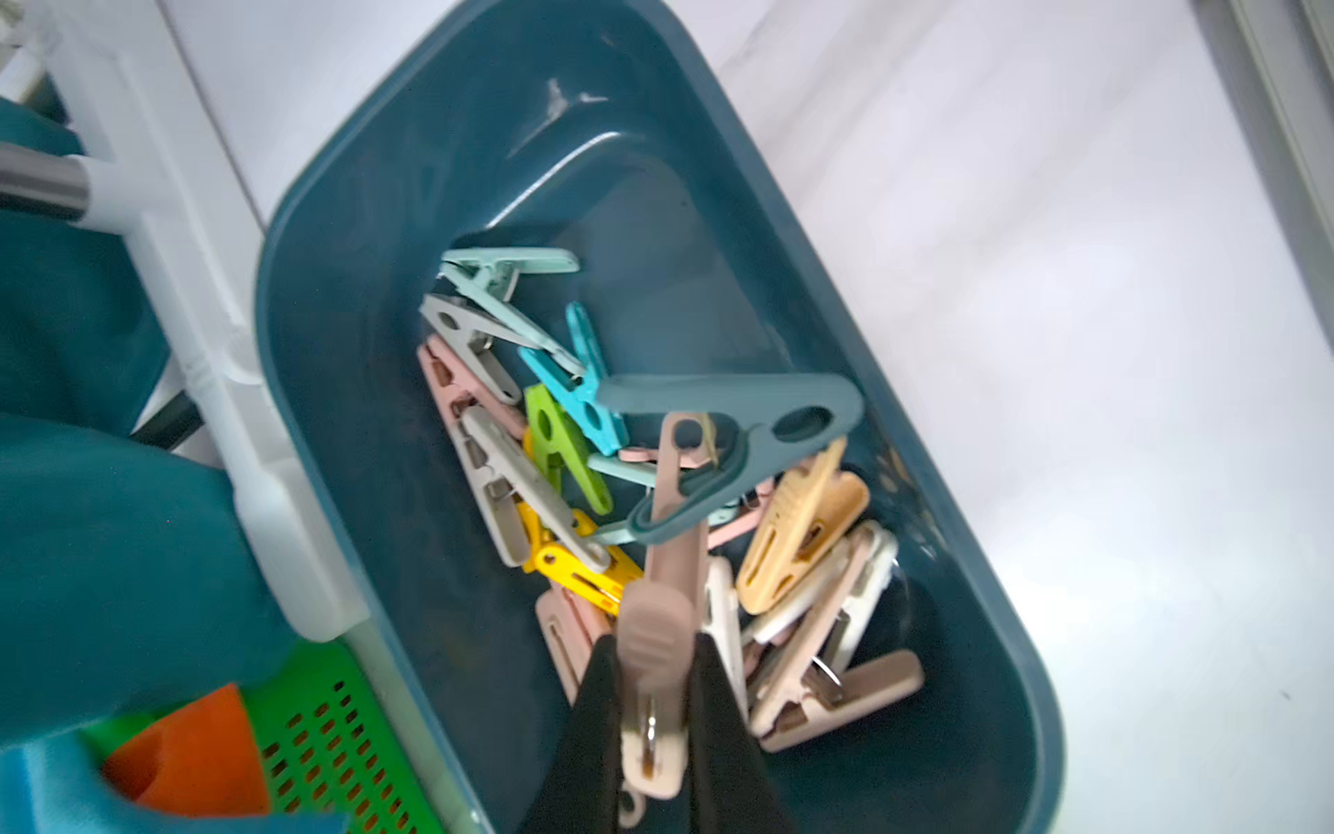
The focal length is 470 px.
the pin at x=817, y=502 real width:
2.5 centimeters
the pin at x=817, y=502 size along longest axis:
5.4 centimeters
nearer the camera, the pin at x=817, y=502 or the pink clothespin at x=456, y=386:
The pin
